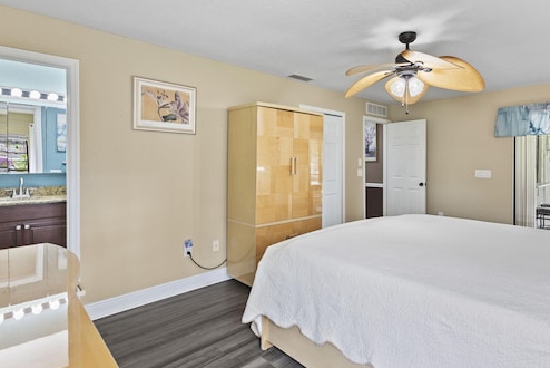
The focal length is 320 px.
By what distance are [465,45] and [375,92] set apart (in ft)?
6.23

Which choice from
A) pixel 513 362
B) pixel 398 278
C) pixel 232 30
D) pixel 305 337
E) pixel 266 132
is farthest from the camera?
pixel 266 132

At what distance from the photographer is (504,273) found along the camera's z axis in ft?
5.02

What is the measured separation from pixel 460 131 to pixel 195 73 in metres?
3.77

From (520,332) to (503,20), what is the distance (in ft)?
7.08

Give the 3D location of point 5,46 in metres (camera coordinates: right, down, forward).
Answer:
(-1.86, -0.96, 2.37)

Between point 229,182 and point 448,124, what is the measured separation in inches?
135

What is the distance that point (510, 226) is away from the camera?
8.76 ft

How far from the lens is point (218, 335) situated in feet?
8.19

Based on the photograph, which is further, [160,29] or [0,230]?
[0,230]

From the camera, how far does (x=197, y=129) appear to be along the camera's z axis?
10.8 ft

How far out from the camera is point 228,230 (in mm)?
3539

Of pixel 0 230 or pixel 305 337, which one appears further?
pixel 0 230

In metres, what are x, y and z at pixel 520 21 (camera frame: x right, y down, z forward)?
(1.82, -1.20, 2.12)

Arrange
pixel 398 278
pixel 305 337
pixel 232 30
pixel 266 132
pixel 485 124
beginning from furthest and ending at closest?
pixel 485 124 > pixel 266 132 > pixel 232 30 > pixel 305 337 > pixel 398 278

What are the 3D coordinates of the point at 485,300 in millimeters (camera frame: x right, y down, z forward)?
(879, 483, 1266)

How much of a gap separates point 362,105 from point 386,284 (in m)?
3.91

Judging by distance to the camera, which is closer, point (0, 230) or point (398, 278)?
point (398, 278)

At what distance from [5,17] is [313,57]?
2378 millimetres

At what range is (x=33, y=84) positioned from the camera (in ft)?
13.7

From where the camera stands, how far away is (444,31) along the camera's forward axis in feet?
7.67

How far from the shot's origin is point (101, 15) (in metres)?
2.41

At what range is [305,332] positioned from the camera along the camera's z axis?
1.86m
